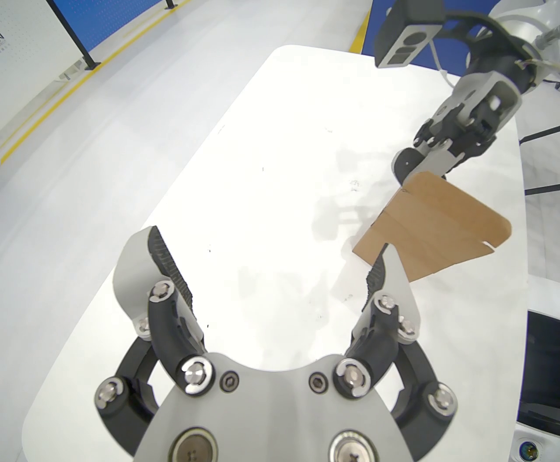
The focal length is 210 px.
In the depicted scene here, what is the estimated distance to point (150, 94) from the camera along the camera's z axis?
1.654 m

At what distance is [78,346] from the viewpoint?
280 millimetres

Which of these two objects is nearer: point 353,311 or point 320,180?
point 353,311

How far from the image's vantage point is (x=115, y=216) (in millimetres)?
1220

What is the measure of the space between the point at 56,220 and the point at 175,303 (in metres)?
1.749

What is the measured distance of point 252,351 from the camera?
0.267 metres

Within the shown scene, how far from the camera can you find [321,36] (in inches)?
72.05

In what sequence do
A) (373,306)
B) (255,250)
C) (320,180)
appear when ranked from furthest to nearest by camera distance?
(320,180), (255,250), (373,306)

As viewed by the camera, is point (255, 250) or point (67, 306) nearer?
point (255, 250)

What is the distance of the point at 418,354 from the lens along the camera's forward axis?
0.077 m

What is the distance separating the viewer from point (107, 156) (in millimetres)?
1413

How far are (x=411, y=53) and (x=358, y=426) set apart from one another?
270 millimetres

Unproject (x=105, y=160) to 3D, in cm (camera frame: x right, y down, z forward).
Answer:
(-116.2, -52.7, 139.9)

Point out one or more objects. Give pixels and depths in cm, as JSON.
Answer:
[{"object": "carton", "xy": [436, 227], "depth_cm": 17.9}]

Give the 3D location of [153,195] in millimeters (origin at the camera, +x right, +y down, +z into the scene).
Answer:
(-728, -251, 1262)

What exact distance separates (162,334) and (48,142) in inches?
94.55

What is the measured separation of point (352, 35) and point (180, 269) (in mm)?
2579

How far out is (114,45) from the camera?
6.736 feet
